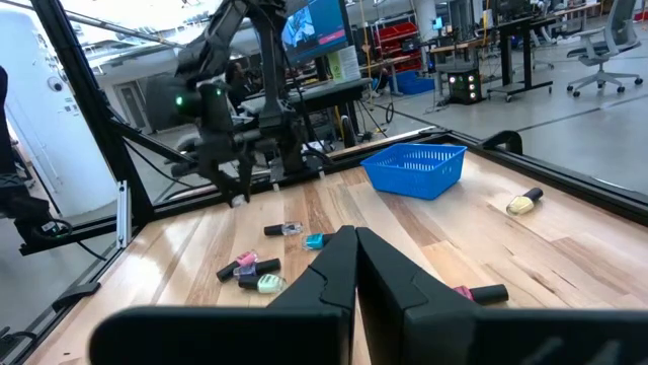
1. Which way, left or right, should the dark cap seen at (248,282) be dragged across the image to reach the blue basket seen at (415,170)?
right
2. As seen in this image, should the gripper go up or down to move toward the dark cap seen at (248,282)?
down
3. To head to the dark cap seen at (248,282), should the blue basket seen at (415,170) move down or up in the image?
down
